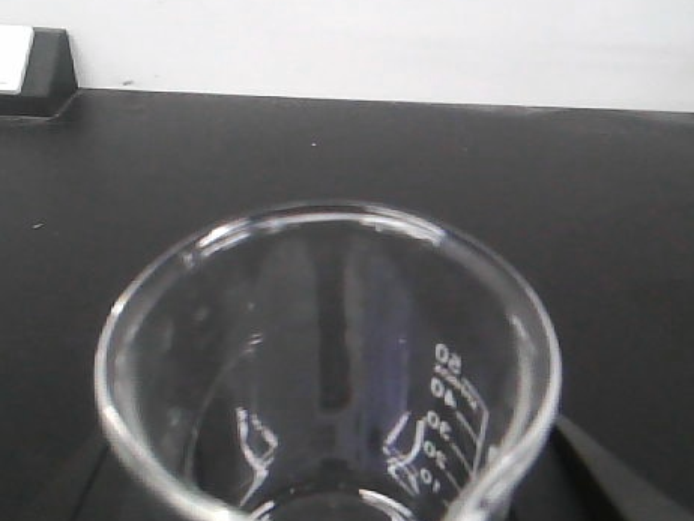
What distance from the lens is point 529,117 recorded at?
847 mm

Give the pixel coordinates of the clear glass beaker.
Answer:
[305, 382]

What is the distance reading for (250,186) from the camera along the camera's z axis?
0.674 m

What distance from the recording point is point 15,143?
2.383 ft

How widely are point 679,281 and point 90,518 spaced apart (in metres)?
0.576

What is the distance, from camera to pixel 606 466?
0.094m

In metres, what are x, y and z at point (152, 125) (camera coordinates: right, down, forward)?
(-0.203, -0.142, 0.777)

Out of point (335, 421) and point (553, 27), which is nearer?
point (335, 421)

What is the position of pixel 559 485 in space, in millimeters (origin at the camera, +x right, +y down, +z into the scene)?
(27, 29, 95)

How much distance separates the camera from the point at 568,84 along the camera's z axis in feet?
2.826

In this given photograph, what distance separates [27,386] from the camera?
17.64 inches

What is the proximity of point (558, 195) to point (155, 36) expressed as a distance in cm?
46.6

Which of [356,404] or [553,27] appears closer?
[356,404]

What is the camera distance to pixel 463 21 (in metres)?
0.816

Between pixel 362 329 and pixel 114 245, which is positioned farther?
pixel 114 245

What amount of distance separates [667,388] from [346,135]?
0.420 m

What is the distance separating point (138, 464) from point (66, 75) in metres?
0.822

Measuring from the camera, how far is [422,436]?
12.3cm
